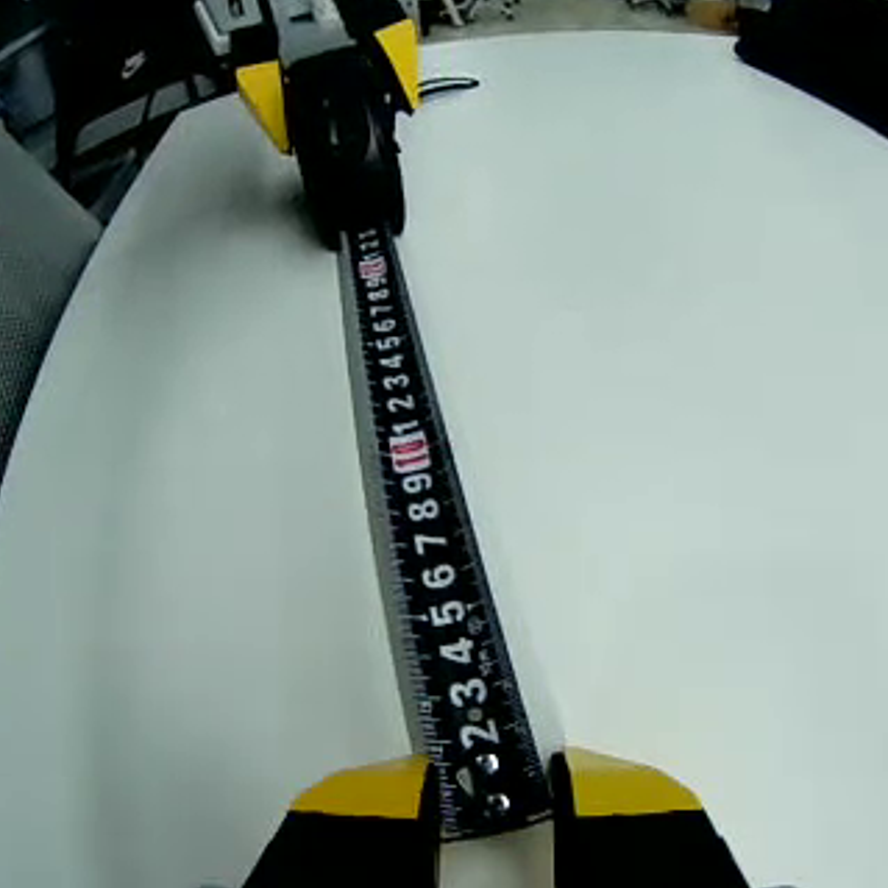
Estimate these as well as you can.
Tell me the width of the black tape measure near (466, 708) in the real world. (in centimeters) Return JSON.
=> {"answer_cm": 2.5}
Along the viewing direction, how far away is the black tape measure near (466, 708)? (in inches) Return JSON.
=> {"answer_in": 4.7}
